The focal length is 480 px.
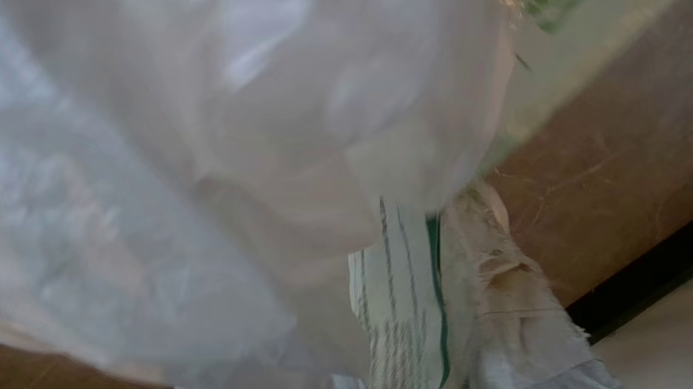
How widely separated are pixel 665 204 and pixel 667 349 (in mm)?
144

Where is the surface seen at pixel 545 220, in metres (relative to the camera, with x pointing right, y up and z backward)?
(0.187, -0.024, -0.458)

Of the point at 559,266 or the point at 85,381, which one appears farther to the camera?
the point at 559,266

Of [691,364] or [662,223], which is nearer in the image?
[691,364]

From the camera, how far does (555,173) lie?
438 mm

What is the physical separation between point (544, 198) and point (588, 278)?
0.122 metres

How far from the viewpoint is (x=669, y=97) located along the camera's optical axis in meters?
0.442

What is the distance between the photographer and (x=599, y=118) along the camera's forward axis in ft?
1.405

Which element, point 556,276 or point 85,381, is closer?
point 85,381

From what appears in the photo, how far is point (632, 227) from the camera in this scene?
489 millimetres

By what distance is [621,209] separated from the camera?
47.6 cm

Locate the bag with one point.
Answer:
(170,164)

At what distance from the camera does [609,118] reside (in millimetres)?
432

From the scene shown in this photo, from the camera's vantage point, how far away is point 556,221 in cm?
46.1

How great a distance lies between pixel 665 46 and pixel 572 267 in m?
0.218

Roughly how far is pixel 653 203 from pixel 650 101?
0.109 metres

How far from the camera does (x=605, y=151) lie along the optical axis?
44.5 cm

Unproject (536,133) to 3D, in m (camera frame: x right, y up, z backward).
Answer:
(0.161, 0.052, -0.415)
